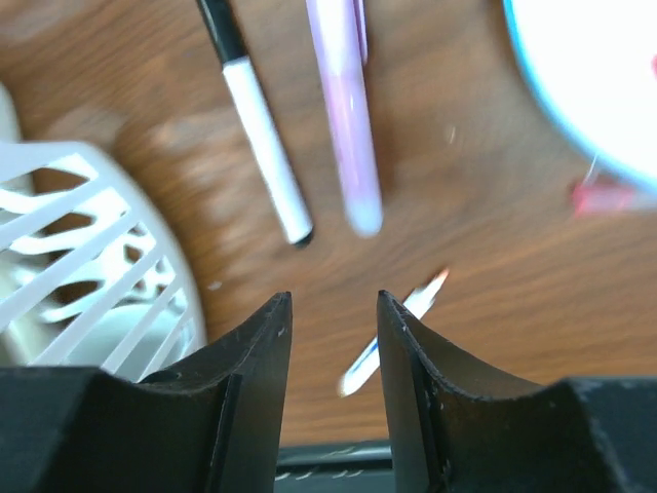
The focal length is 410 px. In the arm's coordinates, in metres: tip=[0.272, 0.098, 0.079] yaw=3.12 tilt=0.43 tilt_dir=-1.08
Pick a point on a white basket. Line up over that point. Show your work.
White basket: pixel (126, 313)
Where the gripper would land: (363, 223)
Error right in the picture ≈ -0.140 m
Error up in the picture ≈ -0.063 m
Picture right, in the arm's axes = (cos(yaw), sin(yaw)) = (cos(3.12), sin(3.12)) = (-1.000, 0.022)
Picture up, in the arm's axes = (-sin(yaw), cos(yaw)) = (-0.022, -1.000)
Move = error right * picture right + error up * picture up = -0.140 * (-1.000, 0.022) + (-0.063) * (-0.022, -1.000) = (0.141, 0.060) m
New position = tip + move = (0.272, 0.098) + (0.141, 0.060) = (0.413, 0.158) m
Length of the move = sqrt(0.141^2 + 0.060^2) = 0.153 m
Lined up already (within 0.02 m)? 0.153 >= 0.02, so no
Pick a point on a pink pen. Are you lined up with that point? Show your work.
Pink pen: pixel (336, 20)
Where the gripper would land: (363, 223)
Error right in the picture ≈ -0.008 m
Error up in the picture ≈ 0.092 m
Picture right, in the arm's axes = (cos(yaw), sin(yaw)) = (cos(3.12), sin(3.12)) = (-1.000, 0.022)
Picture up, in the arm's axes = (-sin(yaw), cos(yaw)) = (-0.022, -1.000)
Move = error right * picture right + error up * picture up = -0.008 * (-1.000, 0.022) + 0.092 * (-0.022, -1.000) = (0.006, -0.092) m
New position = tip + move = (0.272, 0.098) + (0.006, -0.092) = (0.278, 0.006) m
Length of the move = sqrt(0.006^2 + (-0.092)^2) = 0.092 m
Lined up (within 0.02 m)? 0.092 >= 0.02, so no
